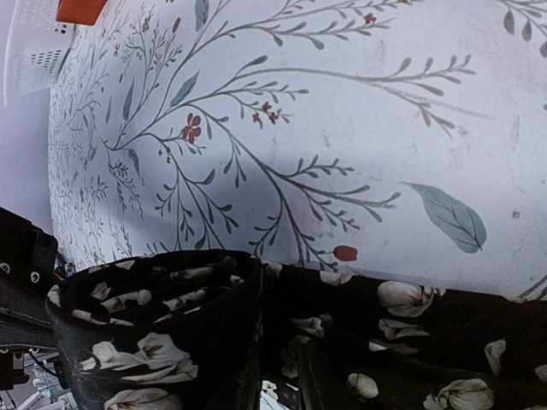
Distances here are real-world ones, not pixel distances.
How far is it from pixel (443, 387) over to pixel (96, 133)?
30.3 centimeters
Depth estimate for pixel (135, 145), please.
17.8 centimeters
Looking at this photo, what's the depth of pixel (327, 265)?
9.5 centimeters
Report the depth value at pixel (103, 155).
22.4 centimeters
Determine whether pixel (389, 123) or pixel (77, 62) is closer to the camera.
Pixel (389, 123)
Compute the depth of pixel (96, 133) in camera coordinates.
23.7 centimeters
